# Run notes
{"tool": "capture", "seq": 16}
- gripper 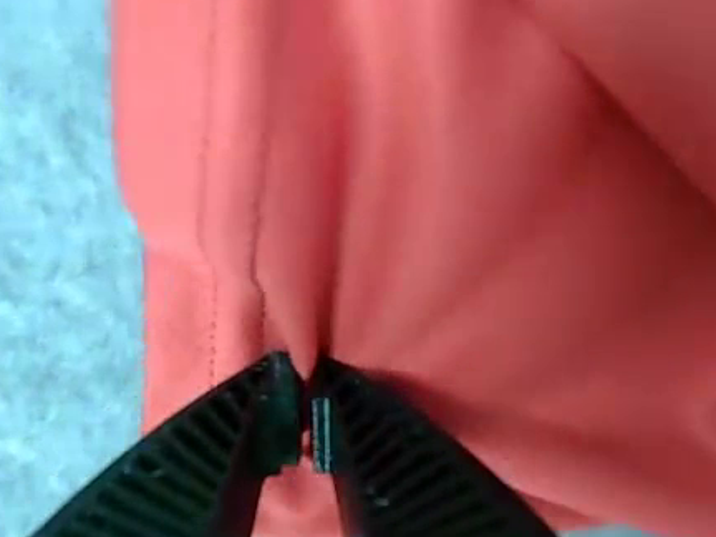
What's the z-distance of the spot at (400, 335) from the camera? 0.131 m.
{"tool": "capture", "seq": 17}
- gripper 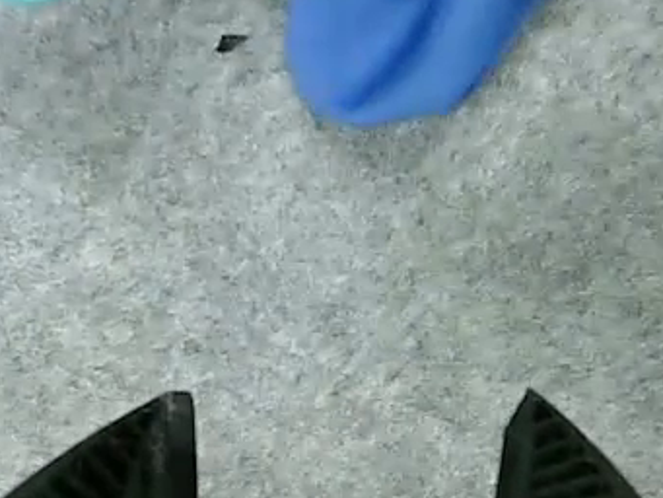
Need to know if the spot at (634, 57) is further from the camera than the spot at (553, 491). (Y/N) Y.
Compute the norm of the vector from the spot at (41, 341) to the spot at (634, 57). 0.145 m.
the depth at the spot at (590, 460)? 0.115 m.
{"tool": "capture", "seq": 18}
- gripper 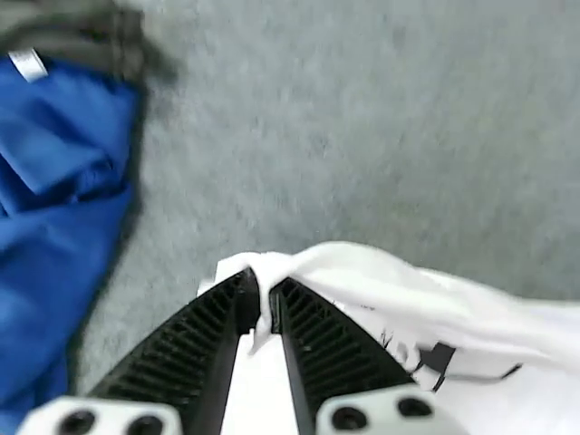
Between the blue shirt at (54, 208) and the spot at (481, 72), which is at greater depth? The spot at (481, 72).
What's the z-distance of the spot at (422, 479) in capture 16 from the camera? 0.099 m.
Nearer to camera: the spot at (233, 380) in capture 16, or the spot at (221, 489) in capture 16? The spot at (221, 489) in capture 16.
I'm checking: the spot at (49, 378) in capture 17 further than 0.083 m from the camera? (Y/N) Y.
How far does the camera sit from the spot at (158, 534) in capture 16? 0.089 m.
